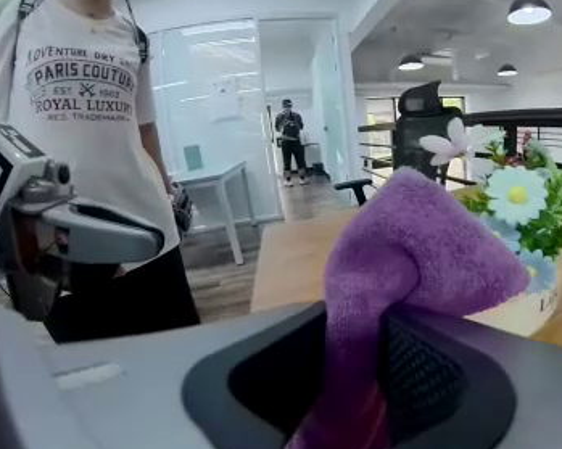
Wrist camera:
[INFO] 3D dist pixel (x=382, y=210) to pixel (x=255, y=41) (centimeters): 313.0
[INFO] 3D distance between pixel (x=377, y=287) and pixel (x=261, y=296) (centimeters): 27.3
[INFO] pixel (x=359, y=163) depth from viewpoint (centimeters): 285.0
